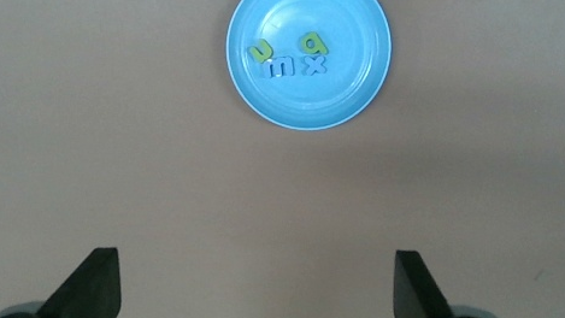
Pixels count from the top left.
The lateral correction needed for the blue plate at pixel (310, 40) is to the right.
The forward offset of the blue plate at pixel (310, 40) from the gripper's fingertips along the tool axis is 0.429 meters.
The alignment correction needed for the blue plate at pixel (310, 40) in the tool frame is 0.040 meters right and 0.100 meters up.
